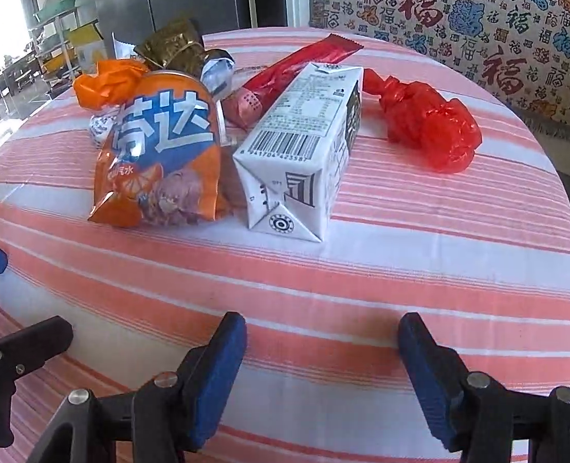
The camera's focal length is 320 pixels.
* **sensor-to-surface at (332, 265) distance:** 5.8 inches
* **the surface at (210, 91) ↔ the surface at (284, 315) distance:** 5.4 inches
* **depth of the surface at (210, 91):** 7.0 inches
* **camera range to the surface at (162, 68):** 7.2 inches
* **deeper object, the surface at (523, 205) vs the surface at (314, 354):** the surface at (523, 205)
* **Euclidean distance the surface at (314, 354) to the surface at (162, 68):** 7.7 inches
